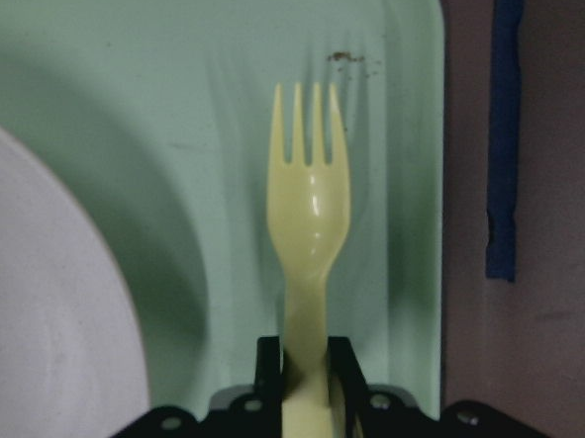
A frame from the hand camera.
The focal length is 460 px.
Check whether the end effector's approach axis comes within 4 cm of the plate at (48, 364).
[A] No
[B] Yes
A

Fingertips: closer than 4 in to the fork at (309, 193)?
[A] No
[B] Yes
B

